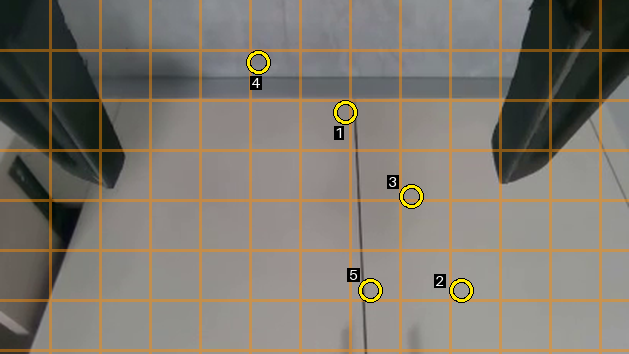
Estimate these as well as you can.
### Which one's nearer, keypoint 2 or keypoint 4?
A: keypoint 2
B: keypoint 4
A

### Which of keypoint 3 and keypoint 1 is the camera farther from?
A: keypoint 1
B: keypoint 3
A

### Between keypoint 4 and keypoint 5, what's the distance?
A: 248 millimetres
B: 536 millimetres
B

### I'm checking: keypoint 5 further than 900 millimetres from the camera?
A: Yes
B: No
B

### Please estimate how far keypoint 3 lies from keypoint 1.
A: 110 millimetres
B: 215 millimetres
B

